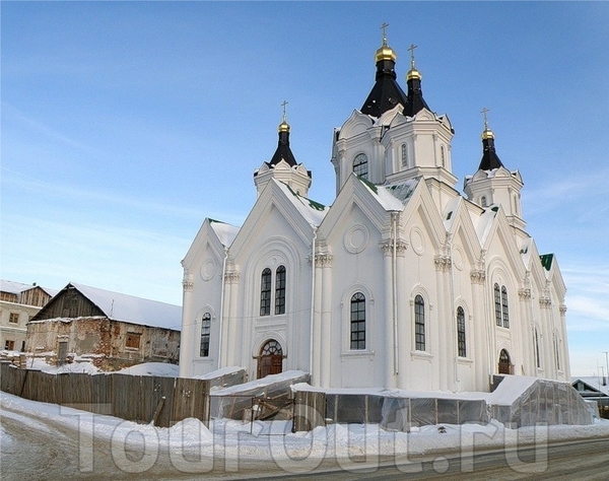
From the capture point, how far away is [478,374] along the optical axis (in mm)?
28453

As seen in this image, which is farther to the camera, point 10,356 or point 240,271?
point 10,356

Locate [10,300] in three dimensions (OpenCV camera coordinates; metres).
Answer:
(-28.85, 5.93, 57.41)

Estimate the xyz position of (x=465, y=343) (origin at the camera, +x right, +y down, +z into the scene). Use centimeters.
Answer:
(785, 503, 2853)

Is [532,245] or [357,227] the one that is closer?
[357,227]

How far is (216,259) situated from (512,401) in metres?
16.7

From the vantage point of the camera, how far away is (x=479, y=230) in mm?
32500

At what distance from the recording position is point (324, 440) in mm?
15586

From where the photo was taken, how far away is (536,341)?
118 ft

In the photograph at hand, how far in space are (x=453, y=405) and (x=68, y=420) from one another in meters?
13.6

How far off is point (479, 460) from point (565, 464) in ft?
6.53

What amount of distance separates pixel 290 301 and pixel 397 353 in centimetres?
647

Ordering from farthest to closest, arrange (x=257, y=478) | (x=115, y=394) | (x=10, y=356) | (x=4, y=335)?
(x=4, y=335) > (x=10, y=356) > (x=115, y=394) > (x=257, y=478)

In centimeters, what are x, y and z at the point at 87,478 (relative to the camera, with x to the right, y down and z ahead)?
(-371, 407, 1001)

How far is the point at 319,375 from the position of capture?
2591 cm

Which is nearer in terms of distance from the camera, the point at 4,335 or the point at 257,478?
the point at 257,478

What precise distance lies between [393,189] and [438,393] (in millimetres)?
10422

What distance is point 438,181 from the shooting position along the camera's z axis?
1212 inches

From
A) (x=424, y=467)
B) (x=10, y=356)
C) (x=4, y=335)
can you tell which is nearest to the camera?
(x=424, y=467)

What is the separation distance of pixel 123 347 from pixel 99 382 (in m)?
20.0

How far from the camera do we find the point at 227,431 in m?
18.7

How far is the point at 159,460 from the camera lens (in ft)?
40.0

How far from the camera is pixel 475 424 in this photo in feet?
73.4
